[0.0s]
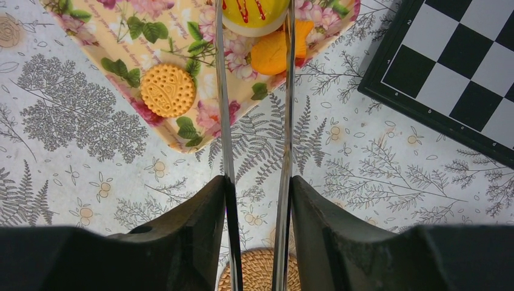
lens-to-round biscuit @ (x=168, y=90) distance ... 233 millimeters
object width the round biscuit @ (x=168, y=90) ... 49 millimeters
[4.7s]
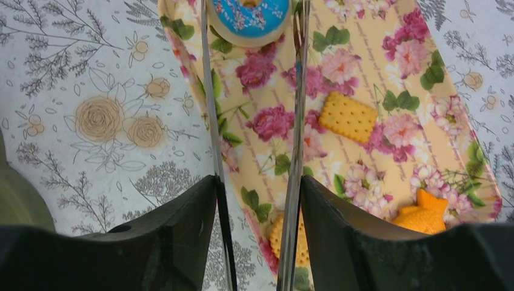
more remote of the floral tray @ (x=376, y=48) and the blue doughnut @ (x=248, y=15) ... the floral tray
